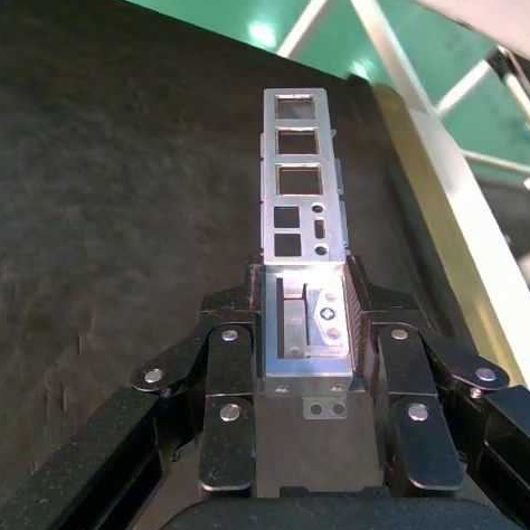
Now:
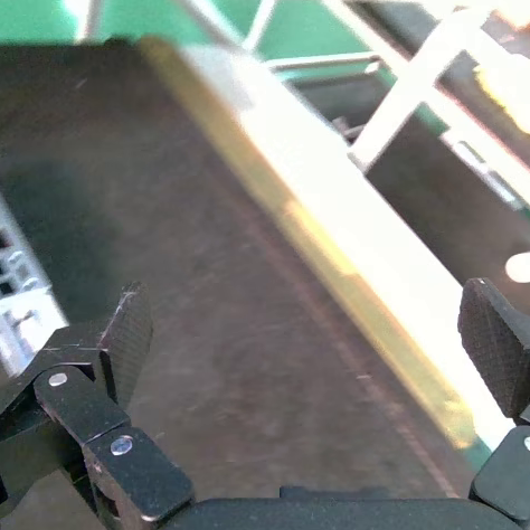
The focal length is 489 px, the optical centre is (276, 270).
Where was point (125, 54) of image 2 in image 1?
[361, 95]
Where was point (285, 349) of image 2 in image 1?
hidden
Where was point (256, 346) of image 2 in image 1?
hidden
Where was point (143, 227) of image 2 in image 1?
hidden
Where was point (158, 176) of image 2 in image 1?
[361, 225]
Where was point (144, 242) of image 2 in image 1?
hidden
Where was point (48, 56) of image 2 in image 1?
[295, 74]
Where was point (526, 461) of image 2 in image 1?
on the gripper
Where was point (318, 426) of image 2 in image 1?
out of view
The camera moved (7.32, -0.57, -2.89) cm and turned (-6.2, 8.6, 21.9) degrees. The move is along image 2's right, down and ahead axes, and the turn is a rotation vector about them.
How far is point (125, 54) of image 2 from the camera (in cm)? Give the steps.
In image 1: (361, 95)
Lens distortion: small
With the camera's turn undone = (361, 95) rotated by (6.2, -8.6, -21.9) degrees = (206, 29)
Disparity in x = 206 - 125 = 81 px
Pixels from centre = 206 - 276 = -70 px
Depth = (focal length × move right - pixels from centre × move ahead) / disparity = (489 × 7.32 - (-70) × (-2.89)) / 81 = (3579.48 - 202.3) / 81 = 3377.18 / 81 = 41.7 cm
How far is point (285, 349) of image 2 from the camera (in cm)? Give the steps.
In image 1: hidden, so can't triangulate
Depth ≈ 32.5 cm
